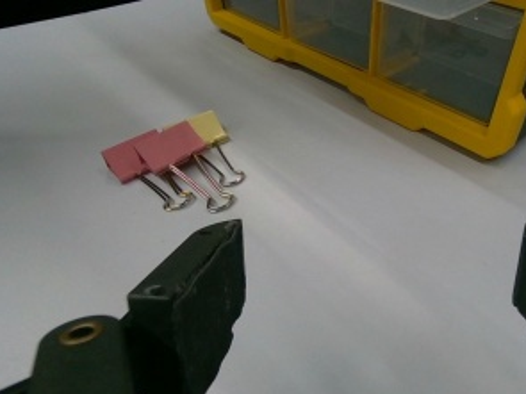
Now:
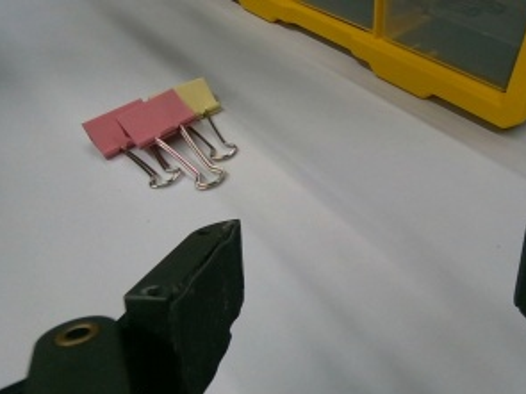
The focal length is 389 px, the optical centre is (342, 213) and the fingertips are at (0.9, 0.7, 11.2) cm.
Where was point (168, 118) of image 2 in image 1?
[181, 146]
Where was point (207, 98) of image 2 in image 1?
[217, 129]
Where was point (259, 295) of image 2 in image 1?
[262, 303]
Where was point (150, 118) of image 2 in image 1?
[165, 146]
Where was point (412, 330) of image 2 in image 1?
[409, 338]
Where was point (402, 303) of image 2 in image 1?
[398, 314]
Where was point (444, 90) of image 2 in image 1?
[433, 123]
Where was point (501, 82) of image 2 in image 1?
[485, 118]
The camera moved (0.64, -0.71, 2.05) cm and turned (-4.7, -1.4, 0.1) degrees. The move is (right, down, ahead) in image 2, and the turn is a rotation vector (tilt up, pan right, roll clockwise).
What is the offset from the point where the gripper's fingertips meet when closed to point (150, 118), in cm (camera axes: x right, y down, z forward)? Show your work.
Match in image 1: (165, 146)
Lens distortion: small
With the camera's turn undone = (165, 146) rotated by (4.7, 1.4, -0.1) degrees = (173, 114)
Disparity in x = 173 - 150 = 23 px
Pixels from centre = 173 - 342 = -169 px
Depth = (focal length × move right - pixels from centre × move ahead) / disparity = (389 × 0.64 - (-169) × 2.05) / 23 = (248.96 - (-346.45)) / 23 = 595.41 / 23 = 25.9 cm
Right of the camera = (x - centre x) × depth / focal length = (150 - 342) × 25.9 / 389 = -12.8 cm
Down from the camera = (y - centre y) × depth / focal length = (118 - 213) × 25.9 / 389 = -6.3 cm
From the fingertips = (right, down, depth) - fingertips = (-12.8, -6.3, 25.9) - (0.9, 0.7, 11.2) = (-13.7, -7.0, 14.7) cm
Between the fingers? no
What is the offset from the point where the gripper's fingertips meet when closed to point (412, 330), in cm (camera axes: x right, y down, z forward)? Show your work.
Match in image 1: (409, 338)
Lens distortion: small
With the camera's turn undone = (409, 338) rotated by (4.7, 1.4, -0.1) degrees = (417, 304)
Disparity in y = 304 - 330 = -26 px
Pixels from centre = 304 - 213 = 91 px
Depth = (focal length × move down - pixels from centre × move ahead) / disparity = (389 × (-0.71) - 91 × 2.05) / (-26) = (-276.19 - 186.55) / (-26) = -462.74 / (-26) = 17.8 cm
Right of the camera = (x - centre x) × depth / focal length = (412 - 342) × 17.8 / 389 = 3.2 cm
Down from the camera = (y - centre y) × depth / focal length = (330 - 213) × 17.8 / 389 = 5.4 cm
From the fingertips = (right, down, depth) - fingertips = (3.2, 5.4, 17.8) - (0.9, 0.7, 11.2) = (2.3, 4.7, 6.6) cm
Between the fingers? no
